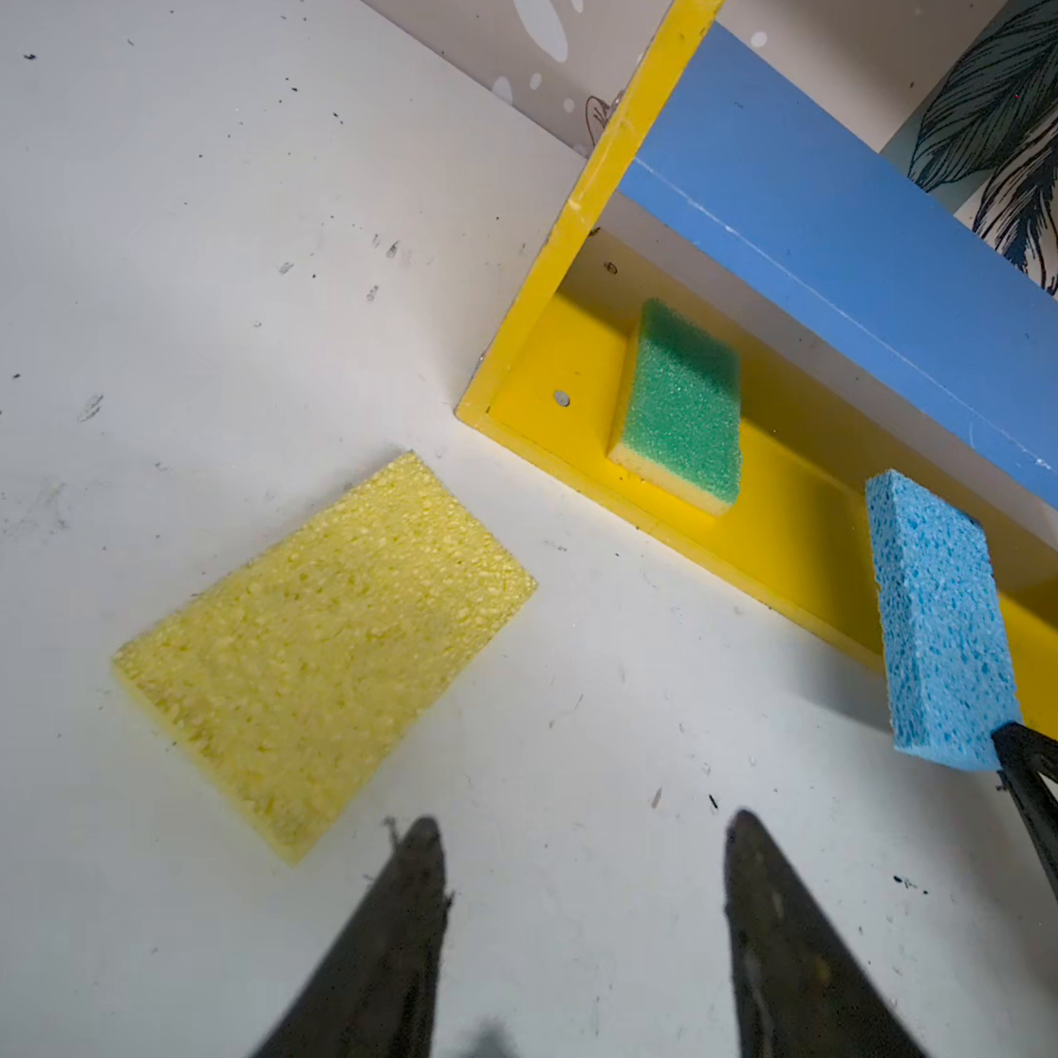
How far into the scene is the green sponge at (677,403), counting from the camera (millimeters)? 346 millimeters
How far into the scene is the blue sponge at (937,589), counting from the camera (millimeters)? 297 millimeters
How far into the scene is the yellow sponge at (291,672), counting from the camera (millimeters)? 200 millimeters
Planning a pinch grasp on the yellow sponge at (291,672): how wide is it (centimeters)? 7.2 centimeters
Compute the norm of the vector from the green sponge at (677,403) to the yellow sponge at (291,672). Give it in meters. 0.225 meters
